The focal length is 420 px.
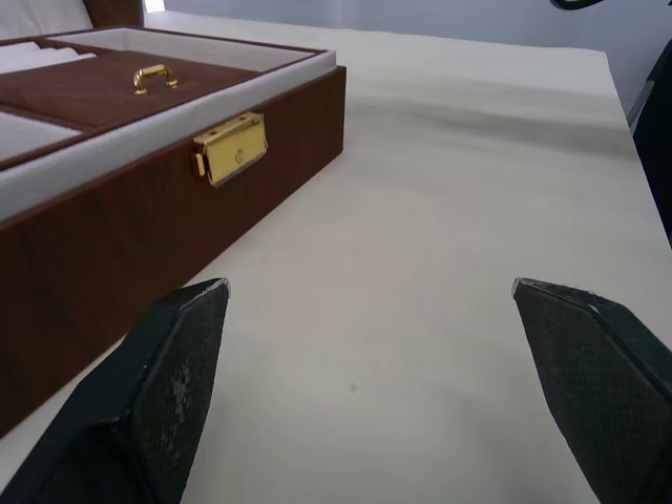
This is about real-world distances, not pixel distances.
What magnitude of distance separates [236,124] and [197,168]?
0.081 ft

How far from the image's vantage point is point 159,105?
0.138m

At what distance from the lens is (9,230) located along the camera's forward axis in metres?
0.091

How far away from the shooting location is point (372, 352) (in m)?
0.131

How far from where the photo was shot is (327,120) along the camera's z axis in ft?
0.756

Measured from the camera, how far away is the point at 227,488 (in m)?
0.096

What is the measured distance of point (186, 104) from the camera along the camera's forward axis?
0.139m

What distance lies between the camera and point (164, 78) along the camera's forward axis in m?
0.164

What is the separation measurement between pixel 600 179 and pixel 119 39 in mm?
323

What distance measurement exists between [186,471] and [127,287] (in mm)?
72

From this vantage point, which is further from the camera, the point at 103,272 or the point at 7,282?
the point at 103,272

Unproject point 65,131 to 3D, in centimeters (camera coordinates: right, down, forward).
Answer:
(-7.8, -3.4, 11.7)

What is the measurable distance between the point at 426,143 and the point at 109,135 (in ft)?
0.703

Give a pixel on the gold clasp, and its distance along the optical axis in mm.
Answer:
[231,149], 151 mm

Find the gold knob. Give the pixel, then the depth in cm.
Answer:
(153, 71), 15.2 cm

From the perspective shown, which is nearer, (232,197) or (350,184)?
(232,197)

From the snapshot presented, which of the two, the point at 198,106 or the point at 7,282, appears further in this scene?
the point at 198,106

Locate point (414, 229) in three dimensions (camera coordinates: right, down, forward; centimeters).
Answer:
(3.6, -1.0, 19.2)

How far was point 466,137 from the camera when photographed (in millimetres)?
295
